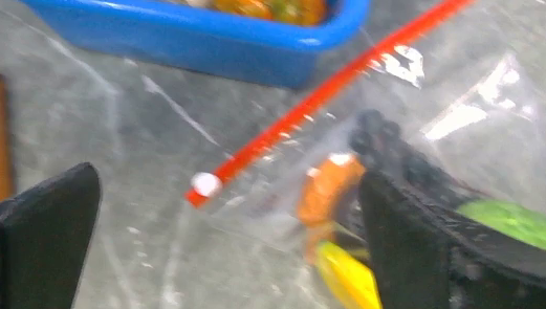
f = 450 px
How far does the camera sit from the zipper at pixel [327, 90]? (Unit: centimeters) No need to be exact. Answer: 32
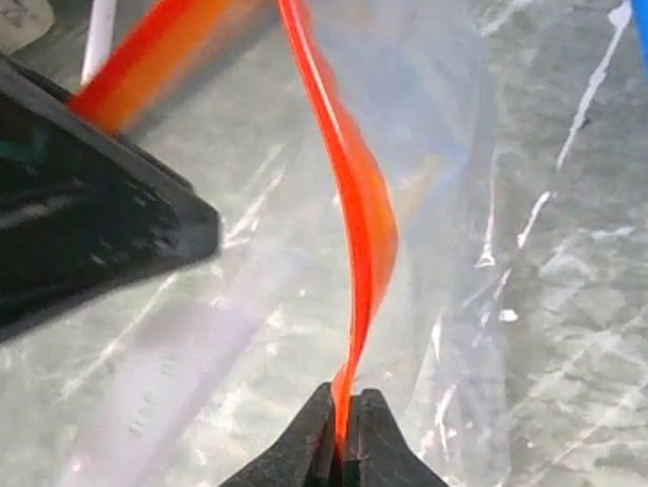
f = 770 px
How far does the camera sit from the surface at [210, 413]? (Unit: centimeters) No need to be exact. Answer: 39
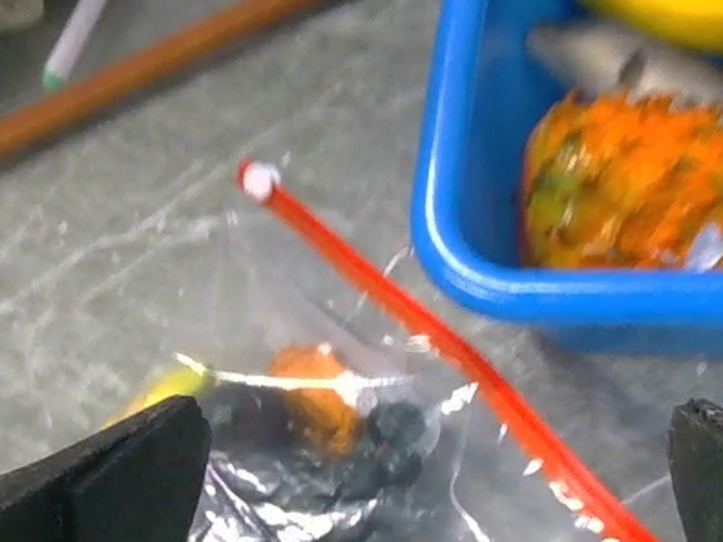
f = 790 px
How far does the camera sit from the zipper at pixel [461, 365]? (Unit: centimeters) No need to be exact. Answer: 30
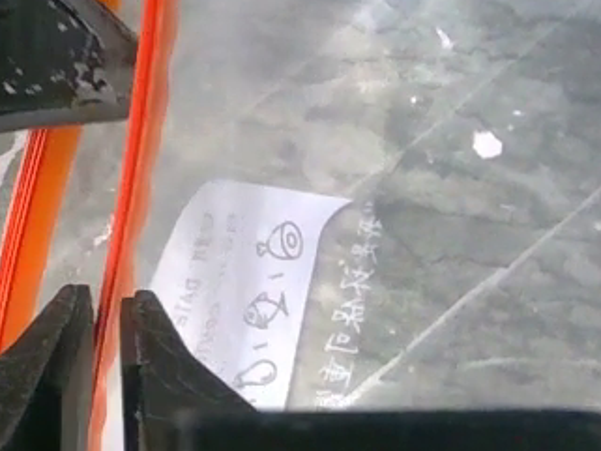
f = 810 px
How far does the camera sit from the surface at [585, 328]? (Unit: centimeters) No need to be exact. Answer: 23
